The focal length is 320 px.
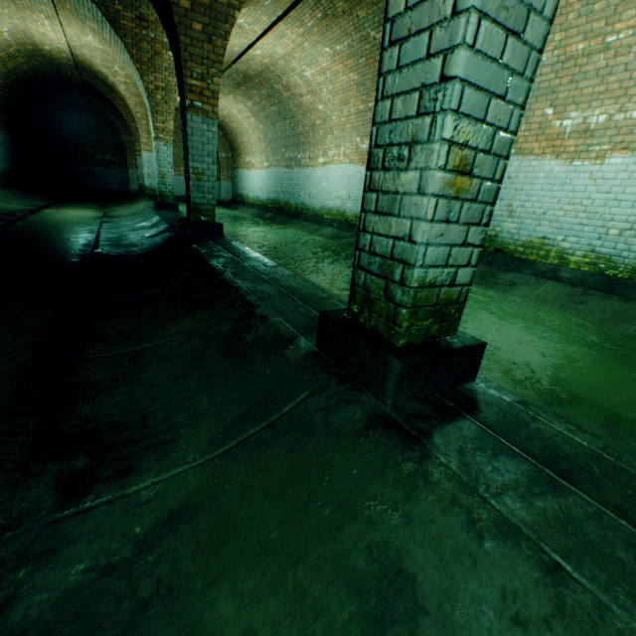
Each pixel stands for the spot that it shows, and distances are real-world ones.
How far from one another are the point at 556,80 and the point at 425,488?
21.3 feet

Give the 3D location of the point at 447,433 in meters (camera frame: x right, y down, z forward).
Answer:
(0.52, 0.46, 1.27)

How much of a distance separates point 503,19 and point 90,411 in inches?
95.5

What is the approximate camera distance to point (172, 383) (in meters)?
1.89

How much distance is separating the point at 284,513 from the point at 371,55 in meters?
8.97

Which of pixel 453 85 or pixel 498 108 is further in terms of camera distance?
pixel 498 108

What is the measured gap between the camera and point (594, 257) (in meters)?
4.75

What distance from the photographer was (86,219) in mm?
9383

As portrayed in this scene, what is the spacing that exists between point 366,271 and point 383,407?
2.15ft

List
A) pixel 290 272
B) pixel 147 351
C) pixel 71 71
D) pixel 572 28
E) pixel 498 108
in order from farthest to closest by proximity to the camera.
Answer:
pixel 71 71
pixel 572 28
pixel 290 272
pixel 147 351
pixel 498 108

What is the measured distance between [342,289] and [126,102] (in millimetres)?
13155

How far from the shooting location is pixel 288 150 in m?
12.6

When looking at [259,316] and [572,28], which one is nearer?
[259,316]

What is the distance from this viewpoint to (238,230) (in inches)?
431

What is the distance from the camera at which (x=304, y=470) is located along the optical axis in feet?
4.06

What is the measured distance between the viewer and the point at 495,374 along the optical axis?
250 centimetres

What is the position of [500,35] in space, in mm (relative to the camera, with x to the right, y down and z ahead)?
(630, -977, 1099)

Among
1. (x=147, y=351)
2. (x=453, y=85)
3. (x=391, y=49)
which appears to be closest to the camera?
(x=453, y=85)

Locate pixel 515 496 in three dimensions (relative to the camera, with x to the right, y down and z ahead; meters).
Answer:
(0.63, 0.57, 1.02)

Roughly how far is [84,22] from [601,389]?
1233 cm

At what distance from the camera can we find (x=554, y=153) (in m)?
5.05

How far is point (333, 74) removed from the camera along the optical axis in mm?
8367

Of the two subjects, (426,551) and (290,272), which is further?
(290,272)
